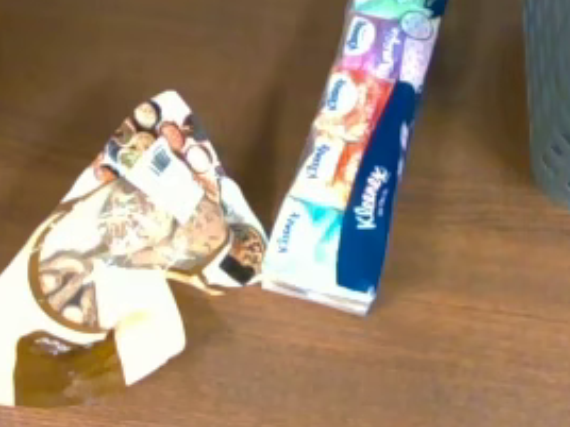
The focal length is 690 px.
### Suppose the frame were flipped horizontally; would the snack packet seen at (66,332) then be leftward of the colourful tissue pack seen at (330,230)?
no

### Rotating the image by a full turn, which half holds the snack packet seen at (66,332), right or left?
left

